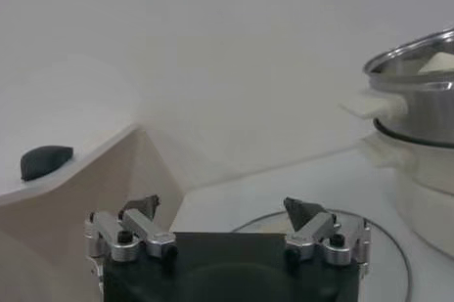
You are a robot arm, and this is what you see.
Query: In the real world, how long is the dark mouse? (in meters) A rough figure will do.
Result: 0.09 meters
